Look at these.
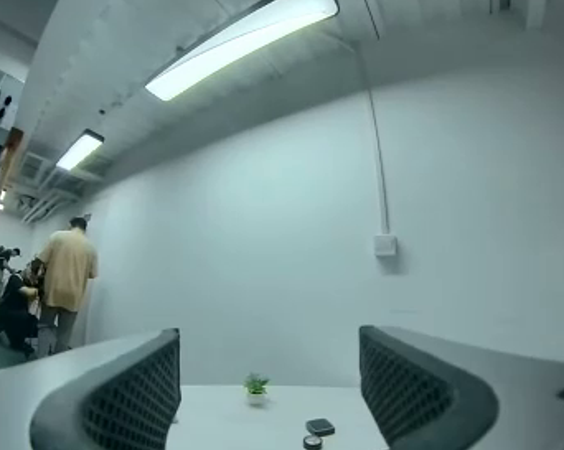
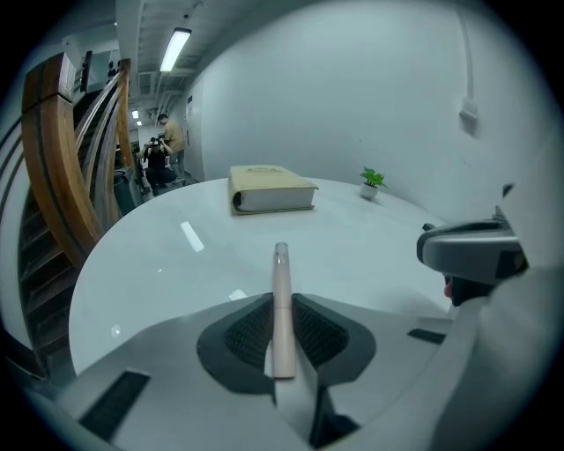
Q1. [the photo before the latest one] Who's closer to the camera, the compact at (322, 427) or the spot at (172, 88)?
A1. the compact at (322, 427)

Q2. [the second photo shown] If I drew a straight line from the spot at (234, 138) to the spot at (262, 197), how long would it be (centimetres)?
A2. 156 cm

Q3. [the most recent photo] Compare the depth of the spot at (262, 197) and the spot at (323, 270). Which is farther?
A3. the spot at (262, 197)

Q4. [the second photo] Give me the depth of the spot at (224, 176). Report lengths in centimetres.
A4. 179 cm

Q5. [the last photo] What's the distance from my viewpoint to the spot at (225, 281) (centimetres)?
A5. 13 cm

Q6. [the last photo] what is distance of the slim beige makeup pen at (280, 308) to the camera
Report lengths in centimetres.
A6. 10 cm

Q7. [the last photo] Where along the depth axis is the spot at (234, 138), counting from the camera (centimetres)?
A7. 132 cm

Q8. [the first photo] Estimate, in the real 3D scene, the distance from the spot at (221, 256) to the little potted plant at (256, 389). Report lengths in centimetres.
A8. 86 cm

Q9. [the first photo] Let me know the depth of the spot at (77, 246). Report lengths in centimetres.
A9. 200 cm

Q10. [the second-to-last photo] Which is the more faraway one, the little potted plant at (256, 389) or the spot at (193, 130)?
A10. the spot at (193, 130)

